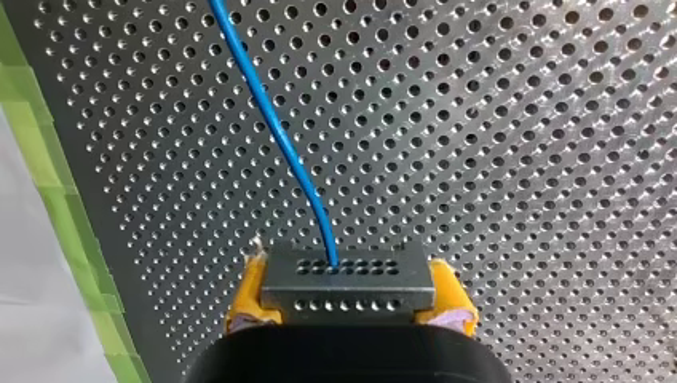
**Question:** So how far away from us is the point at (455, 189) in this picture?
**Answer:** 38 centimeters

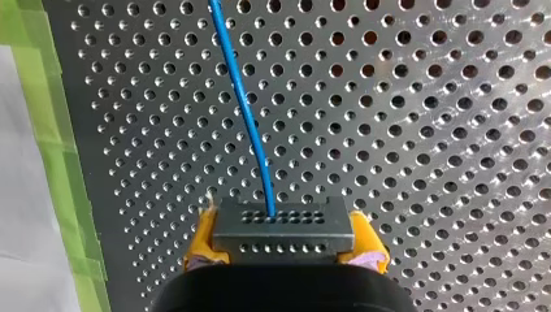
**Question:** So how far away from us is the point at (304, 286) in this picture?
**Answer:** 8 centimeters

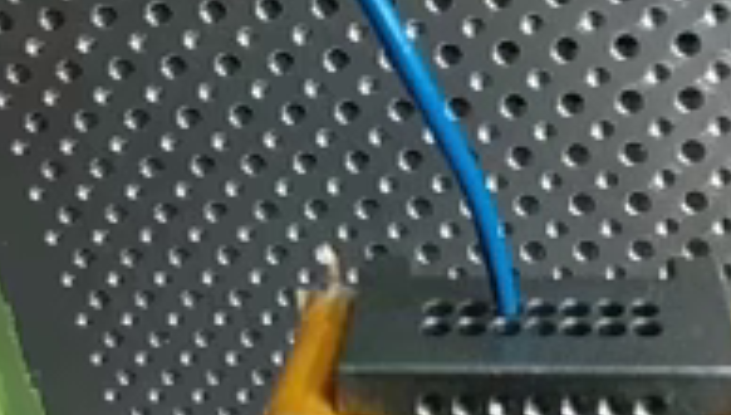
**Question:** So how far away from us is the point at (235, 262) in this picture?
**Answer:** 46 centimeters

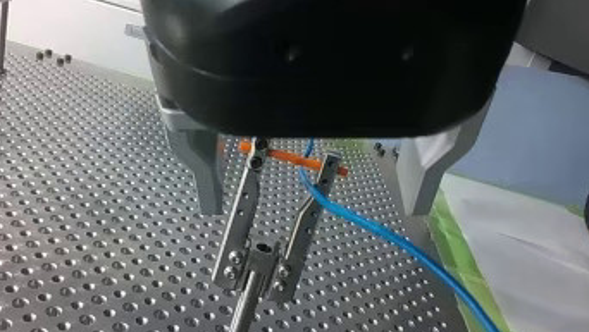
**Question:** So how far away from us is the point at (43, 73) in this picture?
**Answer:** 70 centimeters

